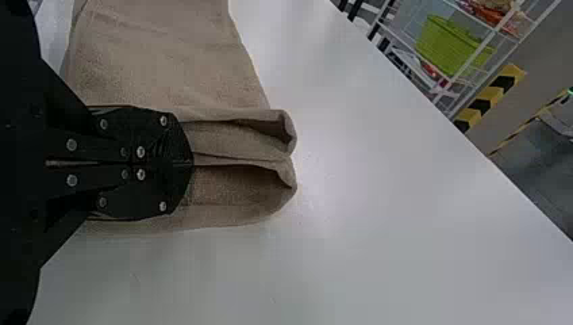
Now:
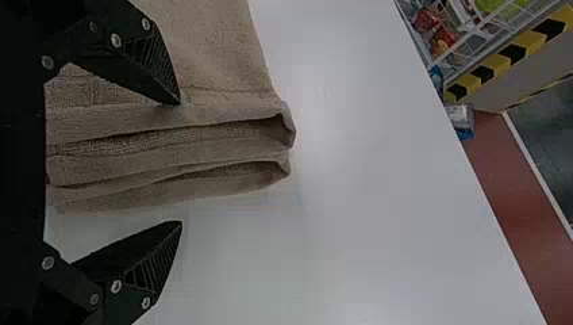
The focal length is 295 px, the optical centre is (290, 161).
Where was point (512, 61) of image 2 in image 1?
[482, 112]
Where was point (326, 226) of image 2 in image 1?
[415, 206]
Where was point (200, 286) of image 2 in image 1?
[349, 243]
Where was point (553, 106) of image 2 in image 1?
[528, 149]
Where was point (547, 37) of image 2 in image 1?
[504, 89]
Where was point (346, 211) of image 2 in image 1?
[424, 197]
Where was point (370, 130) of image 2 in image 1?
[415, 144]
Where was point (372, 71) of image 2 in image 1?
[398, 106]
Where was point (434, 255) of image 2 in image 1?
[501, 230]
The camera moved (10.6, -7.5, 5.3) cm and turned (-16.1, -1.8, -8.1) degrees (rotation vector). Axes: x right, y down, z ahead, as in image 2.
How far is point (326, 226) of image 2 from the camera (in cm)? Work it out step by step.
Match in image 1: (415, 206)
Lens distortion: small
Corrected for the turn = (415, 206) rotated by (16.1, 1.8, 8.1) degrees = (423, 141)
Shift in x = 423 - 326 = 97 px
Pixels from centre = 423 - 290 = 133 px
Depth = (focal length · move right - pixels from centre · move ahead) / shift = (295 · 10.6 - 133 · 5.3) / 97 = (3127 - 704.9) / 97 = 2422.1 / 97 = 25.0 cm
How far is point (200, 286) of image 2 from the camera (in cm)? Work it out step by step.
Match in image 1: (349, 243)
Lens distortion: small
Corrected for the turn = (349, 243) rotated by (16.1, 1.8, 8.1) degrees = (350, 166)
Shift in x = 350 - 200 = 150 px
Pixels from centre = 350 - 290 = 60 px
Depth = (focal length · move right - pixels from centre · move ahead) / shift = (295 · 10.6 - 60 · 5.3) / 150 = (3127 - 318) / 150 = 2809 / 150 = 18.7 cm
